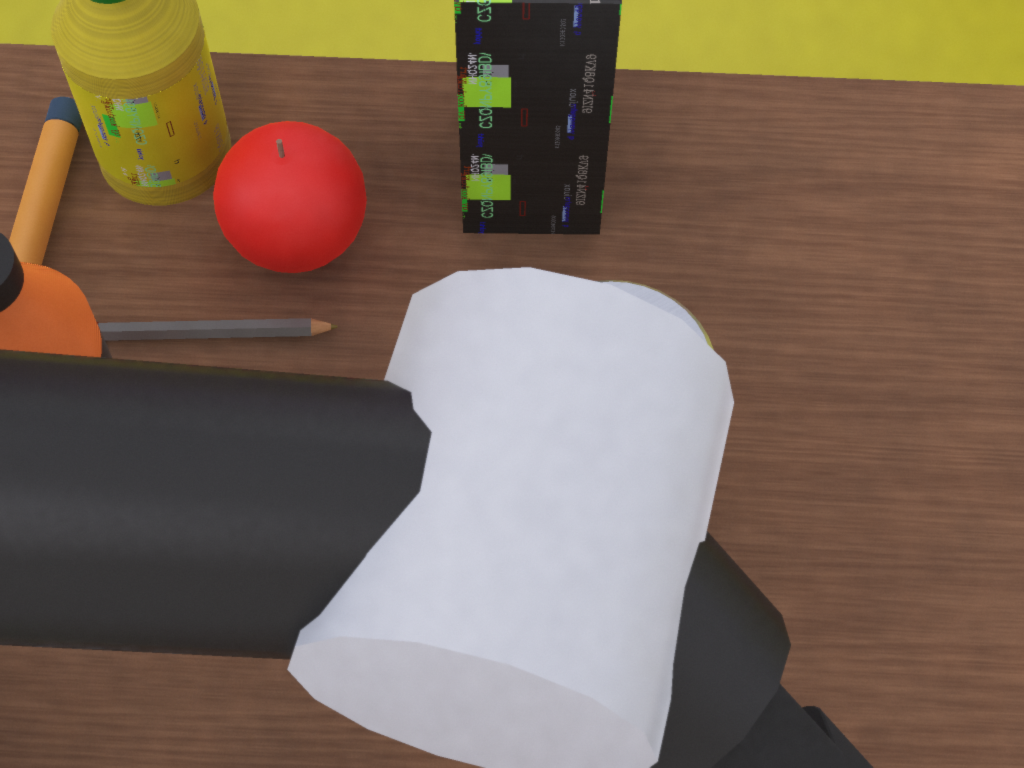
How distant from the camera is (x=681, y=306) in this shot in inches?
23.09

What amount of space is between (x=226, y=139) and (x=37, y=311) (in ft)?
0.69

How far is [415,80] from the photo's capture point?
30.99 inches

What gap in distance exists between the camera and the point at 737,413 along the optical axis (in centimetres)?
70.0

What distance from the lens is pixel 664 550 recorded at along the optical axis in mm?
395

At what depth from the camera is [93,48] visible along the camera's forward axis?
665 millimetres

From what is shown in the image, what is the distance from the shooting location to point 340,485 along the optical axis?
38.3cm

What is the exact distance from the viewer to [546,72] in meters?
0.64

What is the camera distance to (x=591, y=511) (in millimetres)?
383

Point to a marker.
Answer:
[46, 181]

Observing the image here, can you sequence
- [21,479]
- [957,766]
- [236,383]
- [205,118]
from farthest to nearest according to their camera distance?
1. [205,118]
2. [957,766]
3. [236,383]
4. [21,479]

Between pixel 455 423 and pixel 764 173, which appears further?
pixel 764 173

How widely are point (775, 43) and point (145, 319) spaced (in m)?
1.03

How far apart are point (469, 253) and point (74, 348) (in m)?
0.22

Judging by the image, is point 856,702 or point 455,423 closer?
point 455,423

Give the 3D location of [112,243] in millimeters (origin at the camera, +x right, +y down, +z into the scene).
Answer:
(-186, -65, 741)

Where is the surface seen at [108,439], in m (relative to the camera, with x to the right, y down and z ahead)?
(-0.096, 0.013, 0.377)

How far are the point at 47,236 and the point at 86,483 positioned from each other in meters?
0.39
